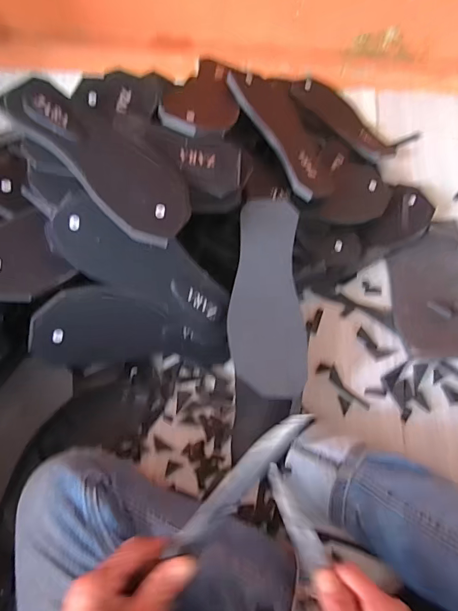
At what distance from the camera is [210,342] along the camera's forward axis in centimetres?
54.2

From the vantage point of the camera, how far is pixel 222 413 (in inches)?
21.78

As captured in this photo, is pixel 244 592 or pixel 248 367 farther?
pixel 248 367

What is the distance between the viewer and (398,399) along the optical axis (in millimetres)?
562

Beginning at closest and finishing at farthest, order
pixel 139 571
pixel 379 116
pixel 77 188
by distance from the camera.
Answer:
pixel 139 571
pixel 77 188
pixel 379 116

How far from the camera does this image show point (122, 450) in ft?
1.789

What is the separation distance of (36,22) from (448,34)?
808mm

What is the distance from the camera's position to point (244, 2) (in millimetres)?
797

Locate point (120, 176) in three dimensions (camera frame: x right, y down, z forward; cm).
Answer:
(-12.8, -15.2, 47.3)

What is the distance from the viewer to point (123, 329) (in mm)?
512

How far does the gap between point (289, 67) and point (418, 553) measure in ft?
2.847

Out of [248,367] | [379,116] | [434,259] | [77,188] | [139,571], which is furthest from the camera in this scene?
[379,116]

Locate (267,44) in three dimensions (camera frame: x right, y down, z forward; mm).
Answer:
(79, -540, 830)

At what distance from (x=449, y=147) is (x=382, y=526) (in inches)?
26.88

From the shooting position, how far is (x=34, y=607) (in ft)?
1.204

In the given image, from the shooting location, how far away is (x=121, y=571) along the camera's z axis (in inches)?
11.55

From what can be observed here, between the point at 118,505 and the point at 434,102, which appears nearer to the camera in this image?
the point at 118,505

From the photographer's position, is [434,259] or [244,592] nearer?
[244,592]

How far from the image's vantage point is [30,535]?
381 mm

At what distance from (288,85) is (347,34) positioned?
0.154 m

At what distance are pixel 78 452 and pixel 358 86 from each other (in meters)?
0.839

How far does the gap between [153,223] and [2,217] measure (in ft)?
0.624

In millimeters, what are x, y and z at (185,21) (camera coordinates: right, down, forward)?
(-89, -585, 824)
